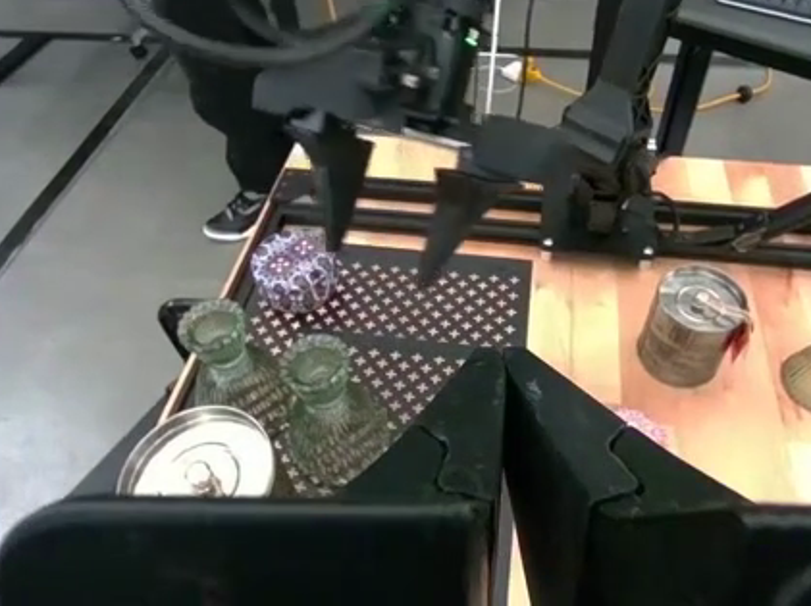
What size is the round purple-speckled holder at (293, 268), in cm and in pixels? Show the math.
Actual size ≈ 6.2 cm
Edge pixels: (251, 271), (338, 271)
Size in the image = 338 - 251 = 87 px
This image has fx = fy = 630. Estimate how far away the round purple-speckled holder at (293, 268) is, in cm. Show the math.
Distance = focal length × actual size / size in the image = 630 × 6.2 / 87 = 44.9 cm
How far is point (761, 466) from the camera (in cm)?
52.4
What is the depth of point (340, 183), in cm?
37.4
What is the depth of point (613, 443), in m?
0.070
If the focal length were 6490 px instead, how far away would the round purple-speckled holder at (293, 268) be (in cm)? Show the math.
Distance = focal length × actual size / size in the image = 6490 × 6.2 / 87 = 462.5 cm
